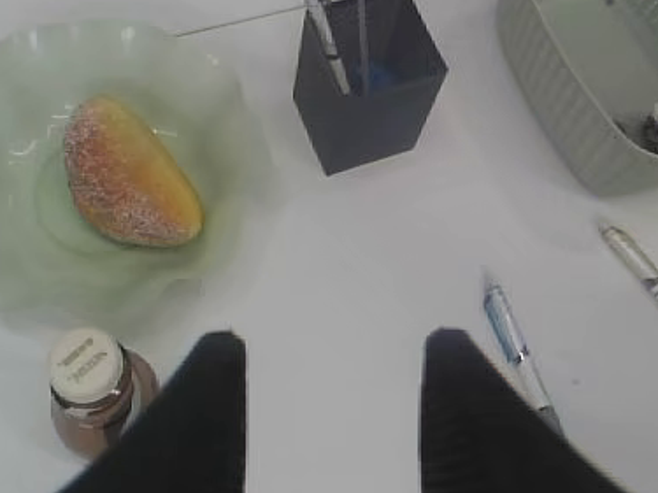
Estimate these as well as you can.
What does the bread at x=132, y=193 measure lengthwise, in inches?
4.3 in.

